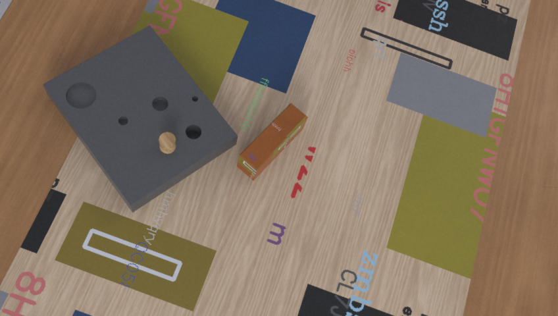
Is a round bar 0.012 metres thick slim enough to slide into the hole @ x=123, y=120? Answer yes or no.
no
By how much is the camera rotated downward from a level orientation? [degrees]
67
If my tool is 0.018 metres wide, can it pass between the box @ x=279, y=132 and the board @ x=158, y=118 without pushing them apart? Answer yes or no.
no
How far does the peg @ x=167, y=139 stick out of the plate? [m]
0.011
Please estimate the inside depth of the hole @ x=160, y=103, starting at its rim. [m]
0.005
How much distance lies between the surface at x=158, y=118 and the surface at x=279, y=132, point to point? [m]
0.085
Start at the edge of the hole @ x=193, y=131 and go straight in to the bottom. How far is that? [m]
0.011
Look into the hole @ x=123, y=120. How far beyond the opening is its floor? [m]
0.004
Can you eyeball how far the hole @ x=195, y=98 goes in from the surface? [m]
0.004
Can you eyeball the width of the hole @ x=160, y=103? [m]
0.011
